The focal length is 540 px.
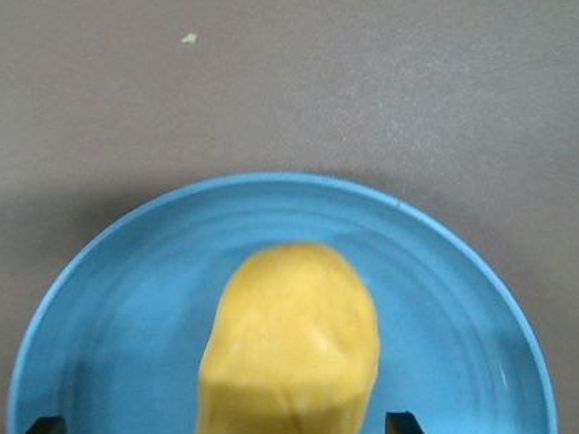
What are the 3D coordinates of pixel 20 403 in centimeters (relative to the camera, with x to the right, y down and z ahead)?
(-10.0, 7.0, 19.4)

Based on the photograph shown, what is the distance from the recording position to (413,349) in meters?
0.204

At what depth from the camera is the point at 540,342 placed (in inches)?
8.29

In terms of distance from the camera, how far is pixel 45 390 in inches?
7.79

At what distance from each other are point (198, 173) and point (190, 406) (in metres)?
0.091

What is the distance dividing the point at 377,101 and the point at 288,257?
0.073 m

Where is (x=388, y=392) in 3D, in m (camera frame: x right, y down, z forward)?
(0.038, 0.067, 0.206)

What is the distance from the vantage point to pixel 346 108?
8.04 inches

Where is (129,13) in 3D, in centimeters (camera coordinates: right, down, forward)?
(-6.1, -7.7, 20.2)

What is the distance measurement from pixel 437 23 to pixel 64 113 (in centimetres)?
14.4

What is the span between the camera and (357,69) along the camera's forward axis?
203 millimetres

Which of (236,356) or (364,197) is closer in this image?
(236,356)

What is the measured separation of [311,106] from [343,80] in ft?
0.050

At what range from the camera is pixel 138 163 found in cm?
20.7

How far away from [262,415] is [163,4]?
0.150 m

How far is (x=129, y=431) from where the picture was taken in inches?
8.18

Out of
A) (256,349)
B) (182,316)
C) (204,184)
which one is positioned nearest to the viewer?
(256,349)

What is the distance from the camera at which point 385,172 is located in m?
0.206

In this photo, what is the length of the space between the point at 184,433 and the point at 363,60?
6.25 inches

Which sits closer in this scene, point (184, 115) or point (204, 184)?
point (204, 184)

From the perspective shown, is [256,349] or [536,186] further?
[536,186]

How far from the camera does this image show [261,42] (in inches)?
7.98

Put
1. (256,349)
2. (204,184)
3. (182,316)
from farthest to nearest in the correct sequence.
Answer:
(182,316)
(204,184)
(256,349)
